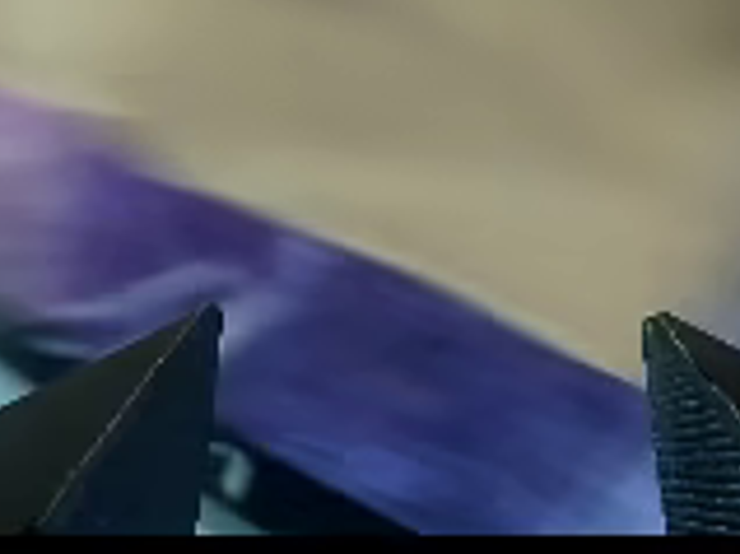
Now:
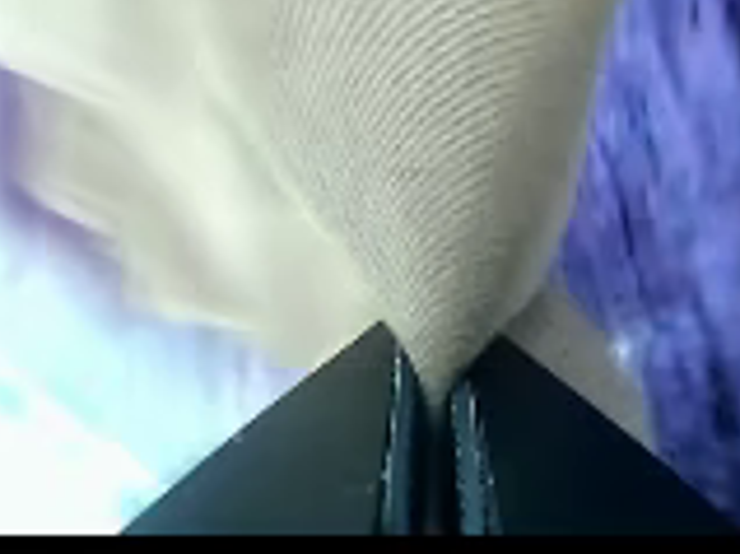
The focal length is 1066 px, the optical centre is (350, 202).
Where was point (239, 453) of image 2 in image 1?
on the gripper
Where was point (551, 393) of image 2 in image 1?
on the gripper
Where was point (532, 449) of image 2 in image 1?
on the gripper
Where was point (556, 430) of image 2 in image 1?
on the gripper
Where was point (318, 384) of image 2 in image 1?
on the gripper
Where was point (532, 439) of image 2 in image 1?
on the gripper
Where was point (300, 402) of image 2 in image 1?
on the gripper
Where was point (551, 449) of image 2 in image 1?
on the gripper
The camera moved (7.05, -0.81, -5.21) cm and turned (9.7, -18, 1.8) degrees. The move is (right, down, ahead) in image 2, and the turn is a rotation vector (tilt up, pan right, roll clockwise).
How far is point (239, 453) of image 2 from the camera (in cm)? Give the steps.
Match in image 1: it moves with the camera, so can't triangulate
Depth ≈ 11.9 cm
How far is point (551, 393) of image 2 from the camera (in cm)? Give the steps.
Match in image 1: it moves with the camera, so can't triangulate
Depth ≈ 13.0 cm
